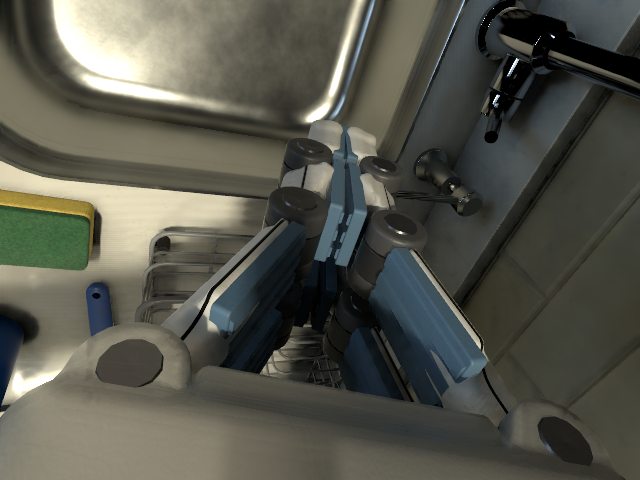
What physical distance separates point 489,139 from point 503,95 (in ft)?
0.301

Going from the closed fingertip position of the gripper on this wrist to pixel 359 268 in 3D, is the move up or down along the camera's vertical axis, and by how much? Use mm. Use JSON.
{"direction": "down", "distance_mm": 23}

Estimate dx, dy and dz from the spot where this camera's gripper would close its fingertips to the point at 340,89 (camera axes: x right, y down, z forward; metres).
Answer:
(0.025, -0.194, 0.395)

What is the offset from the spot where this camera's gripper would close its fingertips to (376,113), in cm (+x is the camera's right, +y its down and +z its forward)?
(6.6, -14.0, 33.1)

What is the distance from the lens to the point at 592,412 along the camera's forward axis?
33.1cm

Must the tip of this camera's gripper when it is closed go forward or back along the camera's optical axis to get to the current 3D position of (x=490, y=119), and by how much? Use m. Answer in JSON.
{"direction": "forward", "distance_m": 0.179}

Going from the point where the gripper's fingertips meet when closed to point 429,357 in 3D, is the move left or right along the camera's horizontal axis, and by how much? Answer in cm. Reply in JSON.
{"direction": "right", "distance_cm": 1.8}

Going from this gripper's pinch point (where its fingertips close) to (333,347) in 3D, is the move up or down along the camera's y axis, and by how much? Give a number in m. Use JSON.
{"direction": "down", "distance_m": 0.047}

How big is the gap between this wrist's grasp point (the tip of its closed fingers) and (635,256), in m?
0.294

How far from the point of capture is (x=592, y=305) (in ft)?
1.102

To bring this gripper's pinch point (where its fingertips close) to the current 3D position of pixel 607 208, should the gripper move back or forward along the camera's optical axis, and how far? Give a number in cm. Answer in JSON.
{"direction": "forward", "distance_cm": 18.2}

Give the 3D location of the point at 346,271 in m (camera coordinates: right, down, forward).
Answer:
(0.008, 0.010, 0.124)

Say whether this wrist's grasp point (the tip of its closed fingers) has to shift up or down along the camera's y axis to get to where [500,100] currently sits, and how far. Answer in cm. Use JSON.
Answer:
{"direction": "up", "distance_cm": 11.5}

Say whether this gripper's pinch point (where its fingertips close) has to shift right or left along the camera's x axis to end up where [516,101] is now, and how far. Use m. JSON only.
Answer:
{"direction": "right", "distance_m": 0.180}

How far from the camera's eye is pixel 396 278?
87 mm

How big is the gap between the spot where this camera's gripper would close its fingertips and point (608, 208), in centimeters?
30.1

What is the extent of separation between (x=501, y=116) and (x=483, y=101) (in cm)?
5.2

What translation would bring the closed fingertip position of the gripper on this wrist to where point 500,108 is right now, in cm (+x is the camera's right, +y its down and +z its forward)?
(16.0, -10.3, 20.3)

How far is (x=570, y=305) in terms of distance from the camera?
0.354 meters
